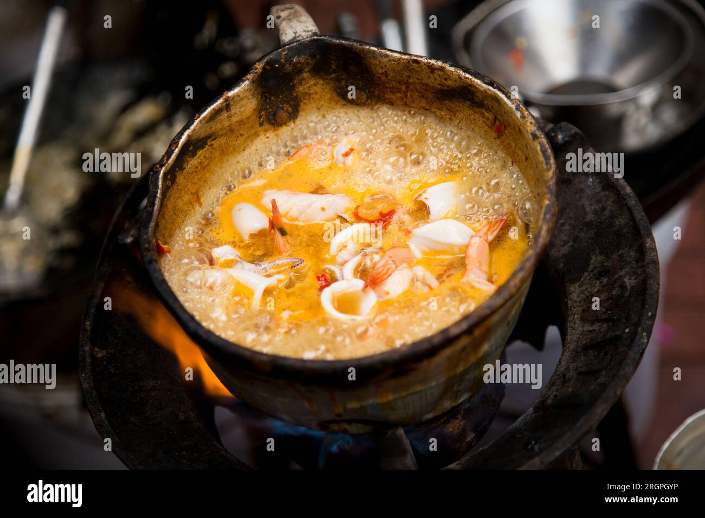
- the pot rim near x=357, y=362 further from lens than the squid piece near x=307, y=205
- nope
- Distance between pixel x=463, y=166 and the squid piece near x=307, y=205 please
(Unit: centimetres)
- 8 cm
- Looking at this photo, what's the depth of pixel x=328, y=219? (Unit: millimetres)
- 488 mm
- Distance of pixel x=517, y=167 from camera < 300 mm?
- nope
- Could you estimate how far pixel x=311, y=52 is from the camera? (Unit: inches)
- 19 in
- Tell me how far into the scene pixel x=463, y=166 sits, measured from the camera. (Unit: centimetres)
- 49 cm
